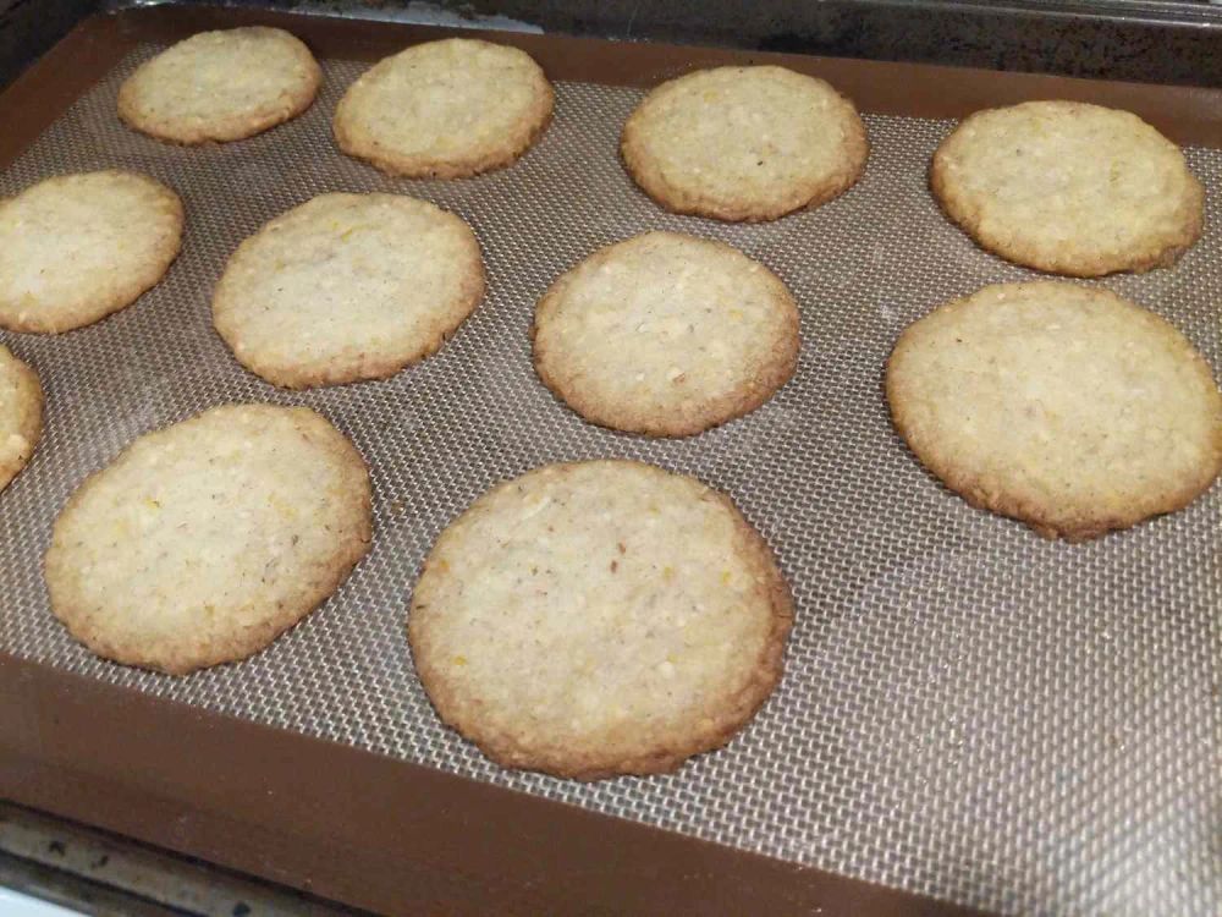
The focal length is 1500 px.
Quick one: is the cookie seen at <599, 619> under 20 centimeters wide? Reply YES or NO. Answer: YES
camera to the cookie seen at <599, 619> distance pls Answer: 28.7 centimeters
